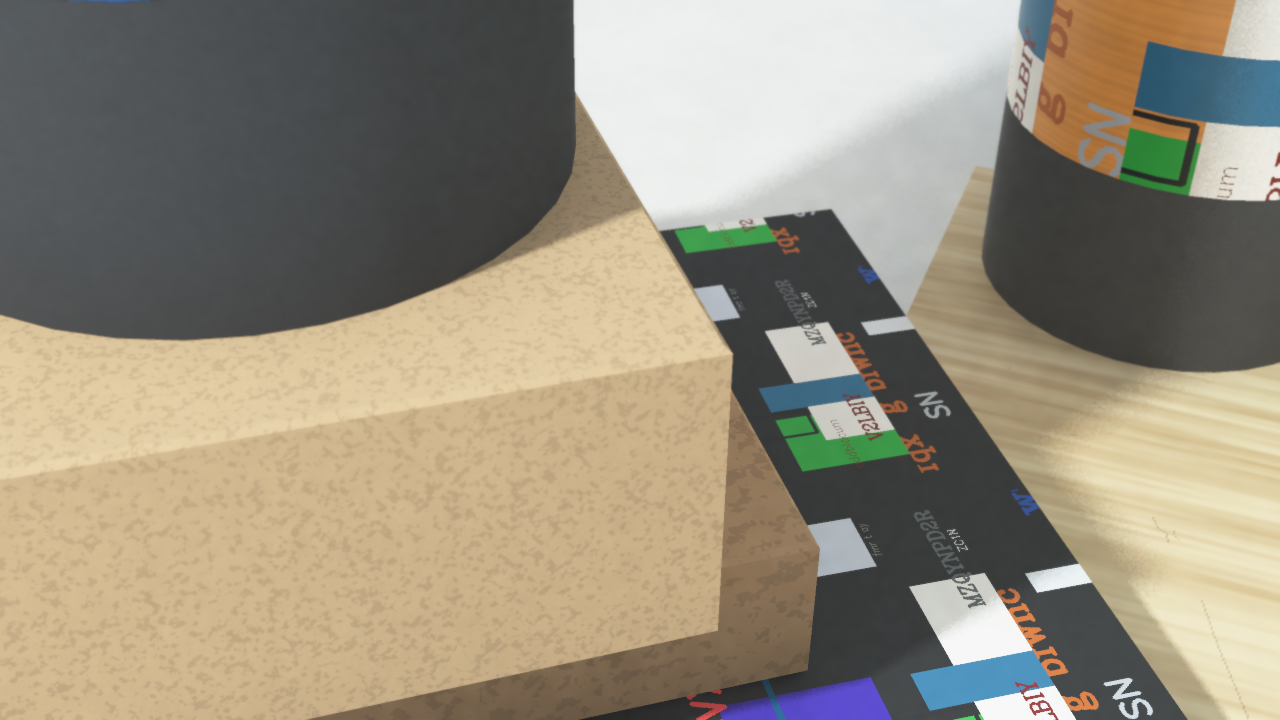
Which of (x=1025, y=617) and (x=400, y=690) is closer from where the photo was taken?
(x=400, y=690)

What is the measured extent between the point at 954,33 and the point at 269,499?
0.334 meters

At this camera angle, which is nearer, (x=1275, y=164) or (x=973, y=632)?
(x=973, y=632)

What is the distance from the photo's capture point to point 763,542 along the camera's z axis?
218mm

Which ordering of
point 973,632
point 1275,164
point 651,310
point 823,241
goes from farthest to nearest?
point 823,241 > point 1275,164 > point 973,632 > point 651,310

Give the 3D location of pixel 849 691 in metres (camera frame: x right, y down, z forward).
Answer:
(0.030, 0.048, 0.231)

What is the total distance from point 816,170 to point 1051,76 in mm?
91

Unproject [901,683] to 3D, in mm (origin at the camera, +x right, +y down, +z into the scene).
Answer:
(38, 47, 232)

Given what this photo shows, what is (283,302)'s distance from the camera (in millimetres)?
177

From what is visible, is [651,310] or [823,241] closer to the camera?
[651,310]

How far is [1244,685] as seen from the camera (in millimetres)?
255

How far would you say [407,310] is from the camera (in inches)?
7.21

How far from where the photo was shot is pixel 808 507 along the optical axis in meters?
0.263

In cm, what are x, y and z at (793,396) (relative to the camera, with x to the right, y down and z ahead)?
(2.7, 0.7, 28.7)

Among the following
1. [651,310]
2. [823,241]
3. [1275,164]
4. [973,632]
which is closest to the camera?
[651,310]

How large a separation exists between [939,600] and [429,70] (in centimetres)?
12.2

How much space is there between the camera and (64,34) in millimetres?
157

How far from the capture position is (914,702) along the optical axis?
229 millimetres

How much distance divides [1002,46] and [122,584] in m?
0.341

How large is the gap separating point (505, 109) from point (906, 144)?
0.237 m

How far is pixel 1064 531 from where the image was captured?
0.933 feet

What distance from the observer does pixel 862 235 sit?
0.369 m

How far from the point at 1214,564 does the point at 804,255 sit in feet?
0.326
